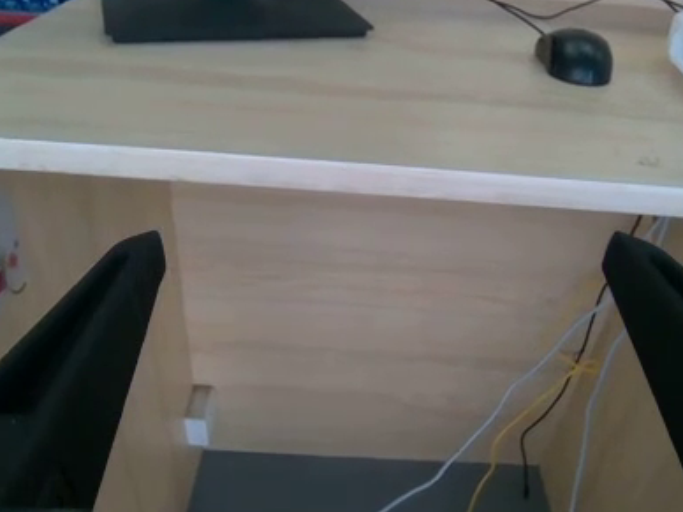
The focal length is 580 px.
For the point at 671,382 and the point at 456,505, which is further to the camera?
the point at 456,505

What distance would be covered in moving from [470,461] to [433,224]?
1.949 ft

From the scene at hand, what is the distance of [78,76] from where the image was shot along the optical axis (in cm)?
40.1

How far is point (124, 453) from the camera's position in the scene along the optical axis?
739 mm

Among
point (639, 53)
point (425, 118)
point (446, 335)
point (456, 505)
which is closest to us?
point (425, 118)

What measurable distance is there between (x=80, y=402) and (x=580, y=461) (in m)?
1.13

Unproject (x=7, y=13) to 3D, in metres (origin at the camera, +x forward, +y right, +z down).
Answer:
(1.355, -0.779, -0.565)

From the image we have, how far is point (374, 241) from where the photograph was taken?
0.88m

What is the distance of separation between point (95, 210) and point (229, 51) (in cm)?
22.2

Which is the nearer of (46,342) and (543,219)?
(46,342)

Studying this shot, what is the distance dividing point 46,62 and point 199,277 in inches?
20.84

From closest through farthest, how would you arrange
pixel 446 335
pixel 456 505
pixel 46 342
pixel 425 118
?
pixel 46 342 < pixel 425 118 < pixel 446 335 < pixel 456 505

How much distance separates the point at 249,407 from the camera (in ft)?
3.68

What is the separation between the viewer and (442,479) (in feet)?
3.82

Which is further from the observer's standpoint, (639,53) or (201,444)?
(201,444)

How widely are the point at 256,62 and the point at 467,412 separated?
86.7 cm

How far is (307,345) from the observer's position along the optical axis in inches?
39.96

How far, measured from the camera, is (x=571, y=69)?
0.46 m

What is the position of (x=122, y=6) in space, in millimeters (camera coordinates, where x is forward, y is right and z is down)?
(504, -191, -215)

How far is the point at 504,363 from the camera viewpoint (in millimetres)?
1037

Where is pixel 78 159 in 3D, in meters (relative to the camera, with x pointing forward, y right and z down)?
(0.321, -0.147, -0.053)

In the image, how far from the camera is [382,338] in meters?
1.00

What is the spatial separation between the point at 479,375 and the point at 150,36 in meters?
0.82
